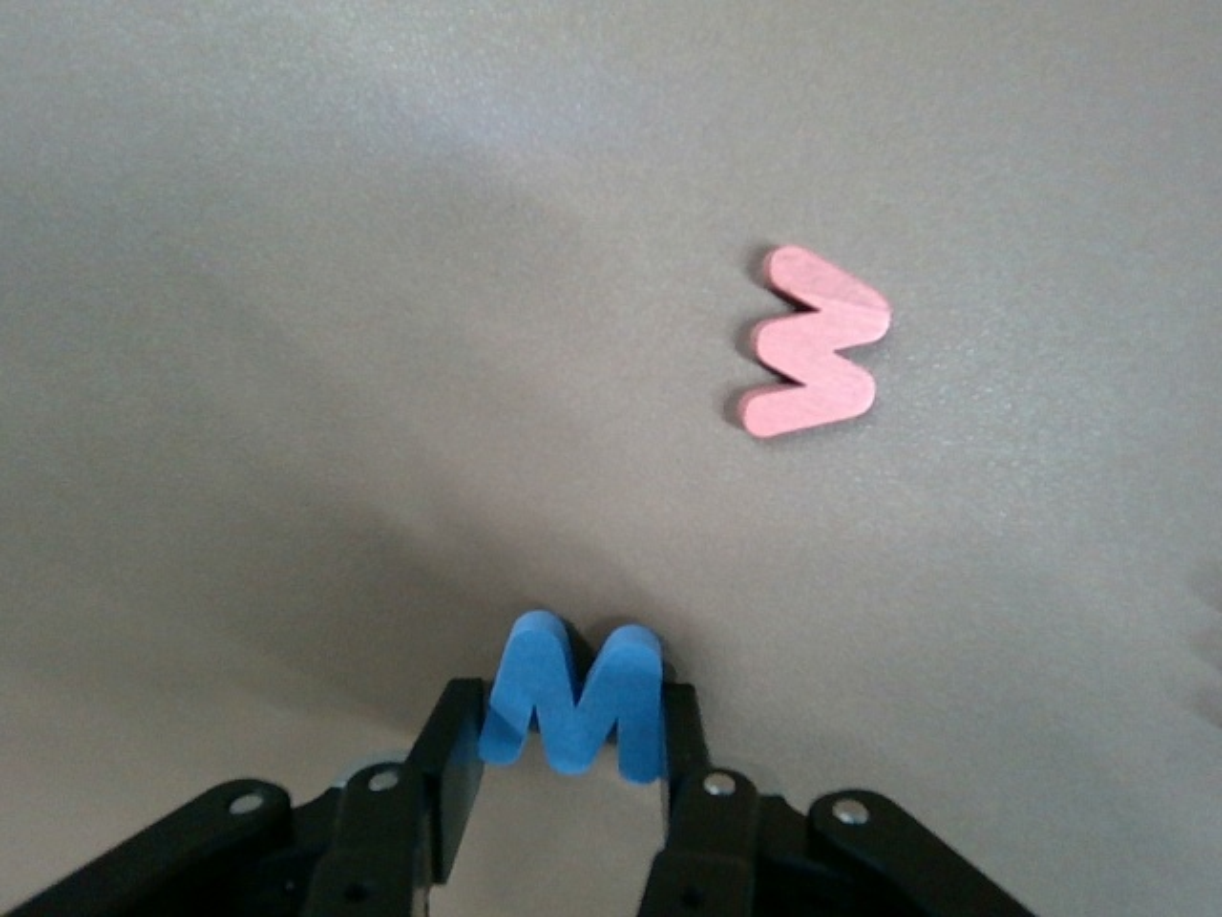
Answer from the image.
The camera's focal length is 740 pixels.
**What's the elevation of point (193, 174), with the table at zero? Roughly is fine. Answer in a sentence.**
Its height is 0 inches.

